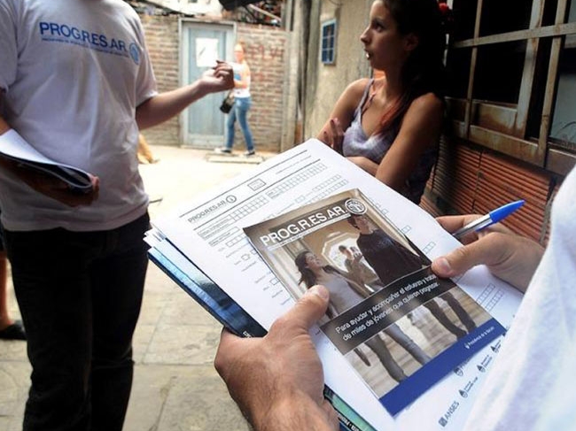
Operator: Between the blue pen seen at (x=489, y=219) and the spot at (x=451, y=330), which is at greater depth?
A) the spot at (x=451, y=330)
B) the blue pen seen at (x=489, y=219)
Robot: B) the blue pen seen at (x=489, y=219)
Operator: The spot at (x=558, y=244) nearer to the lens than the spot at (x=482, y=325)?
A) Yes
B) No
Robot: A) Yes
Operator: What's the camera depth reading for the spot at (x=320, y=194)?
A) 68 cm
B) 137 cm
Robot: A) 68 cm
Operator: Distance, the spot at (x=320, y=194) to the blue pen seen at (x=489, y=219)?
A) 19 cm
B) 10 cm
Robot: A) 19 cm
